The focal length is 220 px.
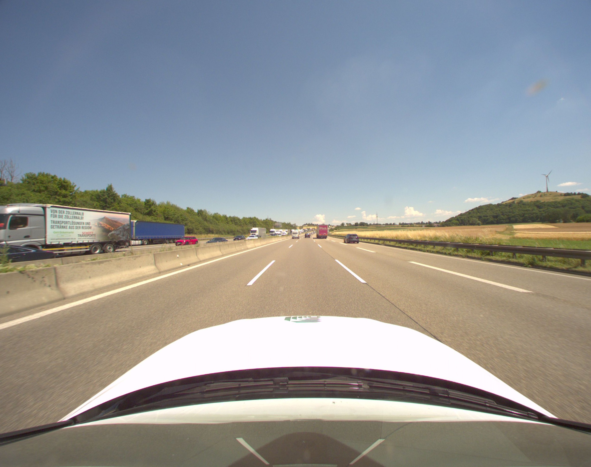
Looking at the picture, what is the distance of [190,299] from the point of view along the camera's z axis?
526 centimetres

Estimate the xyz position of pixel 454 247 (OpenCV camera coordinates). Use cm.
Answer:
(1055, 101, 1501)

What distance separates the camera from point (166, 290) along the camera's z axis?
6.11 m

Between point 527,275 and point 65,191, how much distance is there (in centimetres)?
5893

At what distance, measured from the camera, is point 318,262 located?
1161 centimetres

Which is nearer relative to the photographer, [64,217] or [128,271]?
[128,271]

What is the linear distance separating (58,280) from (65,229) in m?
16.4

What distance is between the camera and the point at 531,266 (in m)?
9.49

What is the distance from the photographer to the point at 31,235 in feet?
48.4

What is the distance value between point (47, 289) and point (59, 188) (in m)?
49.2

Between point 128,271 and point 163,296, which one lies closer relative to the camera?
point 163,296

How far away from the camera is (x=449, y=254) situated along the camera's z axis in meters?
14.8

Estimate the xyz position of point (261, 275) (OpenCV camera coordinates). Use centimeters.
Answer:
(-141, 159, 827)

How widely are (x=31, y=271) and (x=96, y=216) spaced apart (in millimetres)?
18751

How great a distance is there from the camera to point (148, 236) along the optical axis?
122 feet

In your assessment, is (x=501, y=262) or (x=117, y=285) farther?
(x=501, y=262)

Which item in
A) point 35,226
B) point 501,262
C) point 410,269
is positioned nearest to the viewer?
point 410,269

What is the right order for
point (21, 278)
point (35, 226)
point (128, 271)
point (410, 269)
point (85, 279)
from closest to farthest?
point (21, 278)
point (85, 279)
point (128, 271)
point (410, 269)
point (35, 226)

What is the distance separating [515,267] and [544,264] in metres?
0.97

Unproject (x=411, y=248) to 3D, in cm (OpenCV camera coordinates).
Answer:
(1015, 149, 2013)

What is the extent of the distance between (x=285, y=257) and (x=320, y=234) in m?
48.1

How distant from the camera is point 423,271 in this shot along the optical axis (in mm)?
8706

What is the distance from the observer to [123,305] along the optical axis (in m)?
4.87
